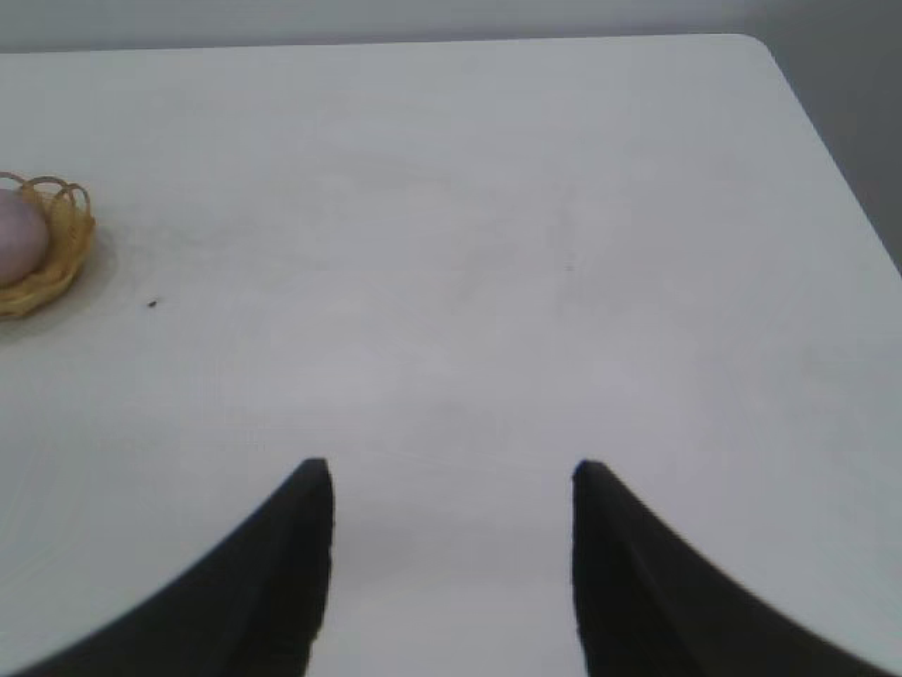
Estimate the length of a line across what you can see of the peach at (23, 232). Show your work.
Actual size ≈ 3.2 cm
Endpoints: (23, 199), (23, 277)
Size in pixels = 277 − 199 = 78 px
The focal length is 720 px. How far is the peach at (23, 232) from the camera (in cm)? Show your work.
Depth = focal length × actual size ÷ size in pixels = 720 × 3.2 ÷ 78 = 29.5 cm
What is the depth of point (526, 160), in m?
0.368
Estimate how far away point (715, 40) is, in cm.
43.5
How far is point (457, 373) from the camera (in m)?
0.283
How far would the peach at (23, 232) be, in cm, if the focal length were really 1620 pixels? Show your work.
Depth = focal length × actual size ÷ size in pixels = 1620 × 3.2 ÷ 78 = 66.5 cm
